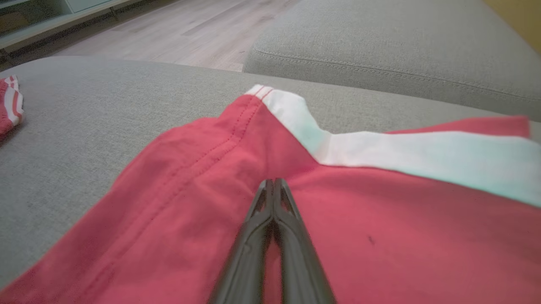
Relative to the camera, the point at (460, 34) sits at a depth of 13.6 inches.
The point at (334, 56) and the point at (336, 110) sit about 9.1 inches from each other.
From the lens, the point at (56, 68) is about 11.5 inches away.
